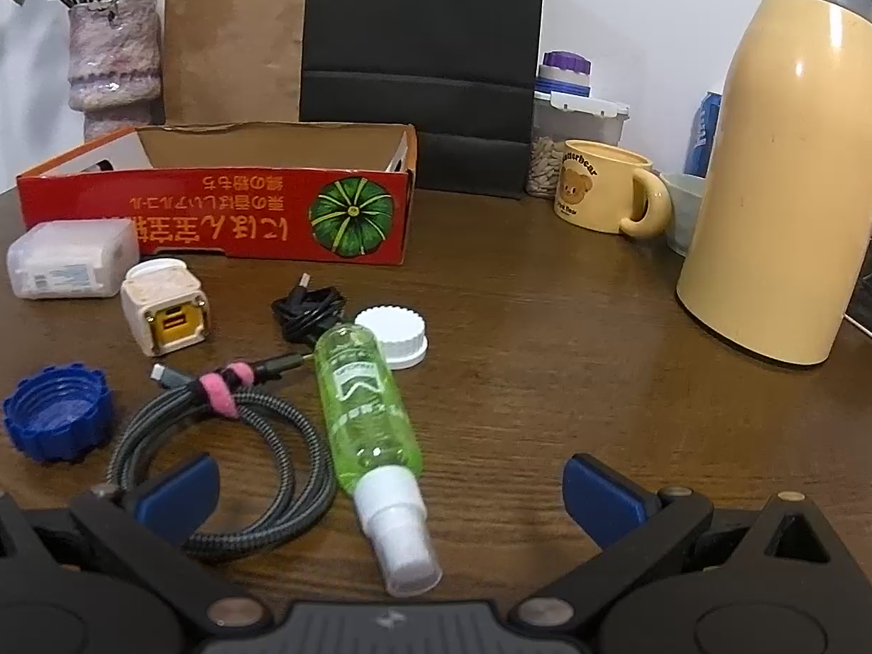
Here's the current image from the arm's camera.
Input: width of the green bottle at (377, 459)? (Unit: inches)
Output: 1.2
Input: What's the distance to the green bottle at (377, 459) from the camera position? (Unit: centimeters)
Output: 17.8
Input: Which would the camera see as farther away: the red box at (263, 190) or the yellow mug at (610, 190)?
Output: yellow mug
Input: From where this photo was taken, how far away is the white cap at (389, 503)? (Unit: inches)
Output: 6.4
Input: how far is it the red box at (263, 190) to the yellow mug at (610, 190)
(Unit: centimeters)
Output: 32.4
